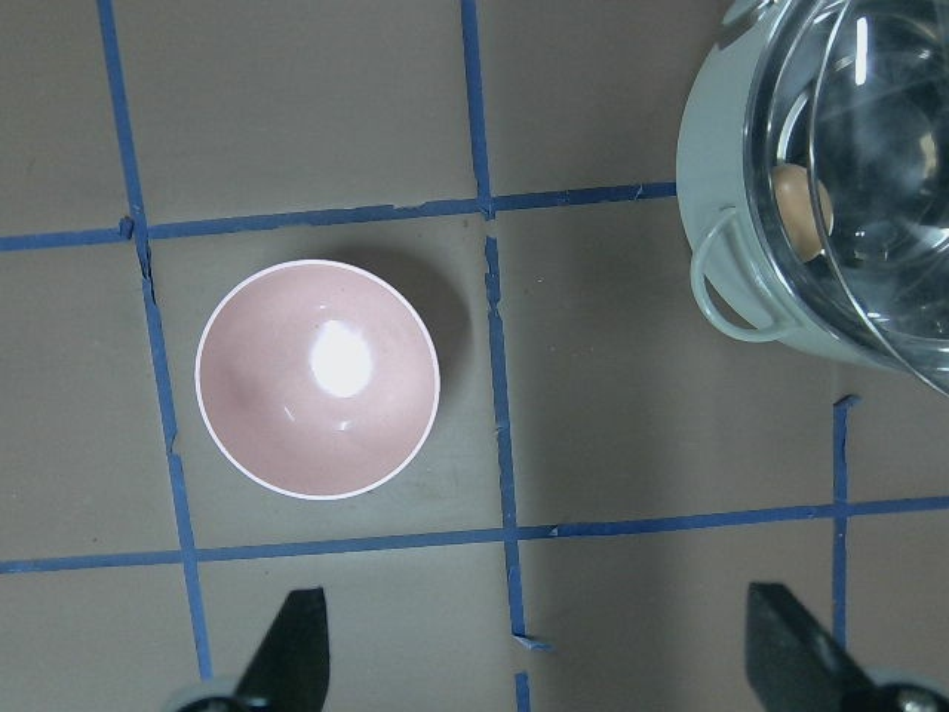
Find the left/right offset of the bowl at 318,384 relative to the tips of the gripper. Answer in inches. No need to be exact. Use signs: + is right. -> -5
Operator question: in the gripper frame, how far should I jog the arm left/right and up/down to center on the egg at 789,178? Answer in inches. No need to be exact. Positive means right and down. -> [+6, -5]
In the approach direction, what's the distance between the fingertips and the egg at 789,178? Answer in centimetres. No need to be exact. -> 24
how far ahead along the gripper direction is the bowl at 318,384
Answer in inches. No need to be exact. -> 13
